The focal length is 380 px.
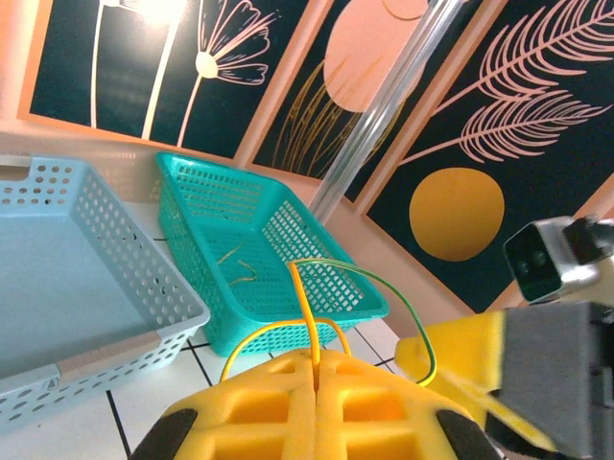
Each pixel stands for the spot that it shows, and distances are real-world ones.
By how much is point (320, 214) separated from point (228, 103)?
36.9cm

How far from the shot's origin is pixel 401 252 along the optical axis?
77.6 cm

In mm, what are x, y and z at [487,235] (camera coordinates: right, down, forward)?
(323, 6, 668)

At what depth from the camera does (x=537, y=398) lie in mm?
143

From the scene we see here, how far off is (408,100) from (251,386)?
80.0cm

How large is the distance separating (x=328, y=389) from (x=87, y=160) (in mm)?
576

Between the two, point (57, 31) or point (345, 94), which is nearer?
point (57, 31)

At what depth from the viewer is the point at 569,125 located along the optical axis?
59.1 cm

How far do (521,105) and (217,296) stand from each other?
0.587m

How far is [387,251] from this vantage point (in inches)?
31.42

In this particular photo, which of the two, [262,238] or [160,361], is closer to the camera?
[160,361]

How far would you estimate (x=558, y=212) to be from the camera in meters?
0.597

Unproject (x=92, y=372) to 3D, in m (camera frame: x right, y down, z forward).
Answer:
(-0.159, 0.105, 0.280)

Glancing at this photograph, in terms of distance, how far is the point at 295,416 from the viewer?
63mm

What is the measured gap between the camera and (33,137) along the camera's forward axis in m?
0.477

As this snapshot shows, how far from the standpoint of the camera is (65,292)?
40.6 centimetres

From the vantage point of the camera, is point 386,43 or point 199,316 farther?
point 386,43

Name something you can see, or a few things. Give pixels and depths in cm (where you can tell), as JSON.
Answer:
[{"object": "cables", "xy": [305, 307]}, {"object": "teal basket", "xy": [278, 230], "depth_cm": 70.2}]
